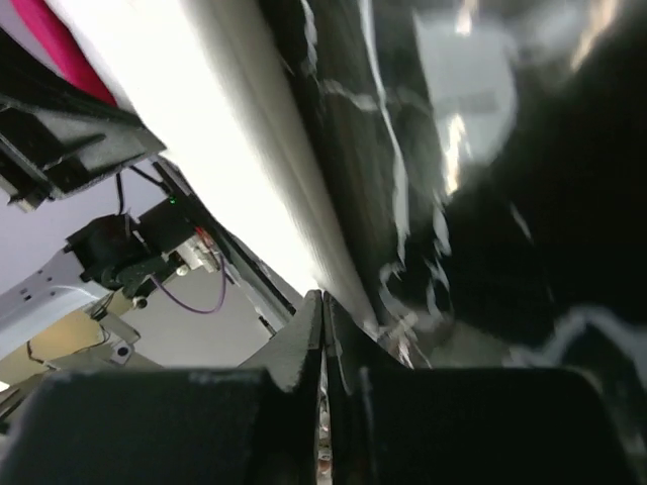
Which side of centre would the white fabric at (223, 88) appear on in a copy of this photo wrongly mirrored left-to-right twice, right or left?
Answer: left
What sign is the magenta-pink cloth at (41, 20)'s horizontal offset from centre if rightward counts as positive, positive or negative?
Answer: negative
